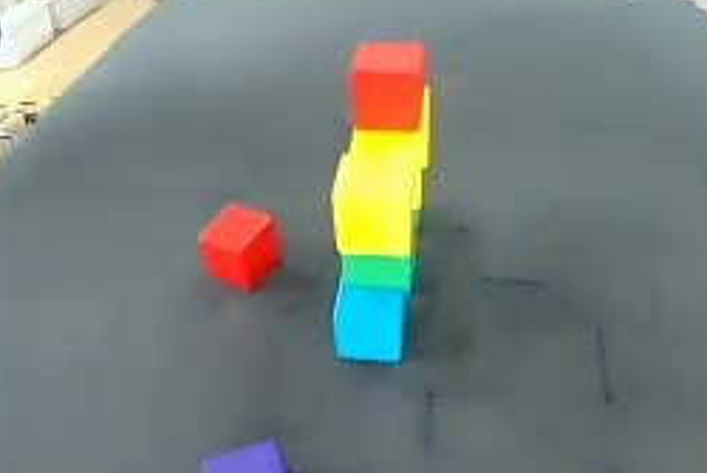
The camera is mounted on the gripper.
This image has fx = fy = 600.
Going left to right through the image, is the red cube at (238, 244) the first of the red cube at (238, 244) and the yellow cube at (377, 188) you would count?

Yes

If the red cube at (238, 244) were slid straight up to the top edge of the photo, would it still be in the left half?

Yes

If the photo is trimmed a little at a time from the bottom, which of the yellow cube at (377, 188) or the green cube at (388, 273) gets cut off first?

The green cube

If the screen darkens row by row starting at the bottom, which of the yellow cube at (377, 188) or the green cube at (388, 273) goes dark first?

The green cube

